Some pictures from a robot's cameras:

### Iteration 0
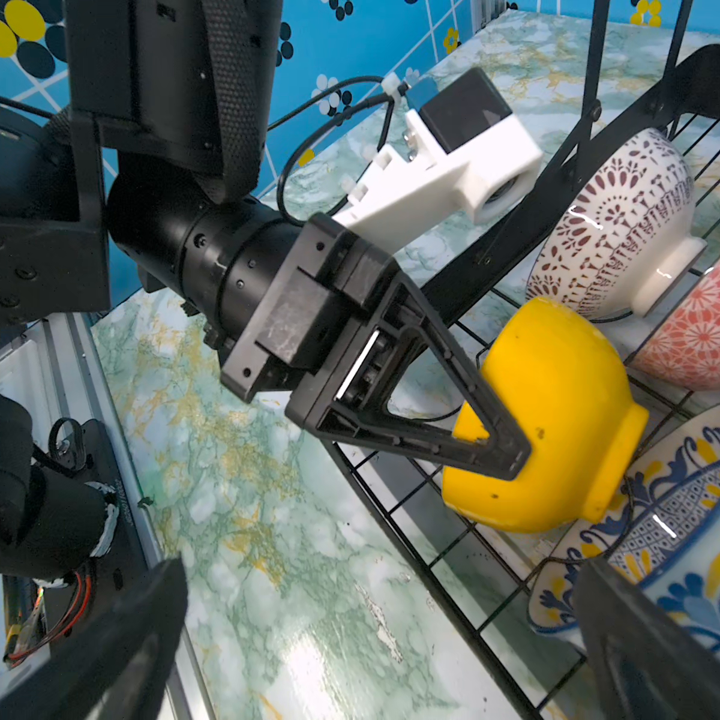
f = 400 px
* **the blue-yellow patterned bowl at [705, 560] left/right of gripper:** right
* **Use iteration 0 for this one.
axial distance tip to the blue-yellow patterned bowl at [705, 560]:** 1.5 centimetres

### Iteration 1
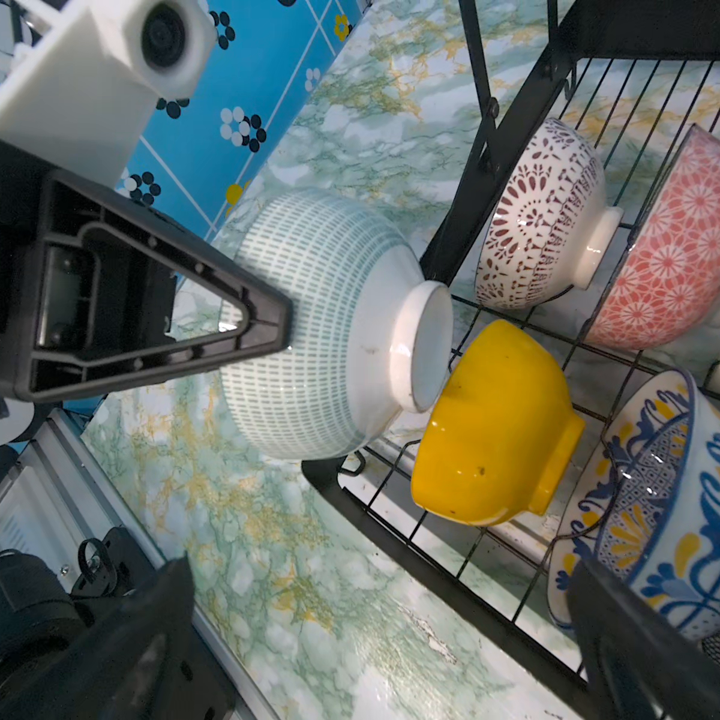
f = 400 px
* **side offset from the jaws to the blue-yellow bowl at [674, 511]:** 10.1 centimetres right

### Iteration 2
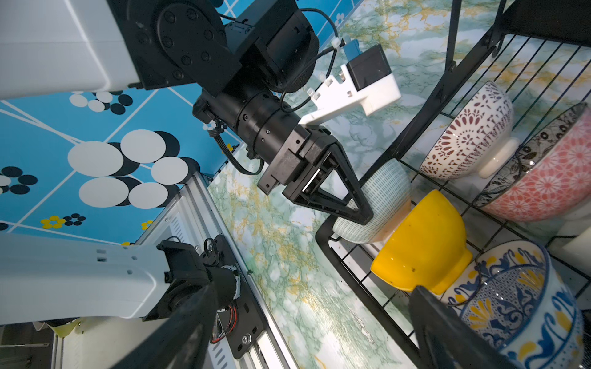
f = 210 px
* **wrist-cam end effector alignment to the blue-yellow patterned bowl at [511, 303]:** 19.3 centimetres right / 9.8 centimetres down
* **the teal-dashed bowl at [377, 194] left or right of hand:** right
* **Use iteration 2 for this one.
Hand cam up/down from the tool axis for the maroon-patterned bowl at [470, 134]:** up

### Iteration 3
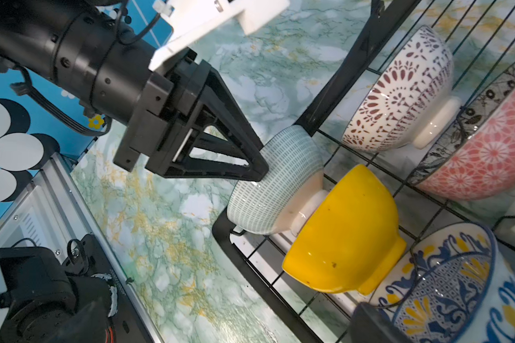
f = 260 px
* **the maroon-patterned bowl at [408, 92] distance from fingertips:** 20.7 centimetres
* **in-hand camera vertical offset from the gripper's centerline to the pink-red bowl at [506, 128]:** 3.4 centimetres up
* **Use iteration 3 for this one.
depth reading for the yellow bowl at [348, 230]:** 19.0 centimetres
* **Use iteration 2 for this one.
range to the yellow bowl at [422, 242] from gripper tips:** 13.9 centimetres
